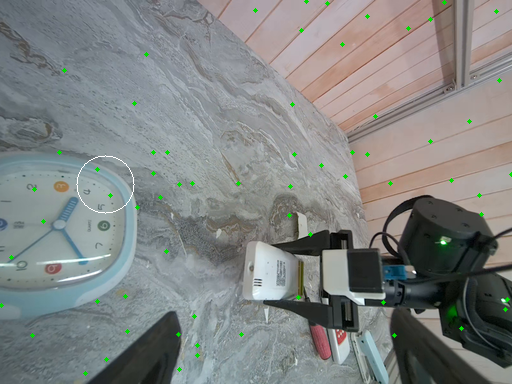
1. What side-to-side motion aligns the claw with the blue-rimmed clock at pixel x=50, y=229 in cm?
left 16 centimeters
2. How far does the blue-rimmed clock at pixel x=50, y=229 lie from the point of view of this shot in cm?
~14 centimeters
